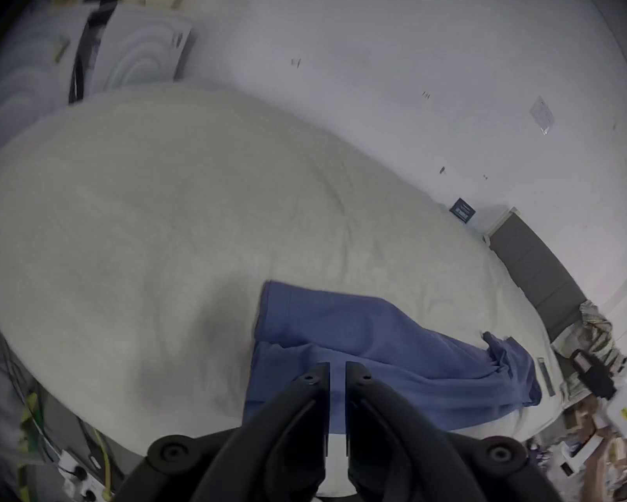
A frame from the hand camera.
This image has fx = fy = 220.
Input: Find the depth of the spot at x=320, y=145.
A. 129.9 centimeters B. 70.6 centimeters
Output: B.
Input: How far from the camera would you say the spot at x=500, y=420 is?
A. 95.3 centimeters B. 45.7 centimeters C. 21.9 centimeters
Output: C.
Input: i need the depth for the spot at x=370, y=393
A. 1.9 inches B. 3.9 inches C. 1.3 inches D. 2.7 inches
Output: D.
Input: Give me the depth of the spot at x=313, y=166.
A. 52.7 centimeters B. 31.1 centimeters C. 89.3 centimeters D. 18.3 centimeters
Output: A.
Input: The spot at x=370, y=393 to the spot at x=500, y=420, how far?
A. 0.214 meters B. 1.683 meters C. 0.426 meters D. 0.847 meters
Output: C.
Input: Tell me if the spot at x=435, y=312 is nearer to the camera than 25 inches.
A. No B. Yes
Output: B.
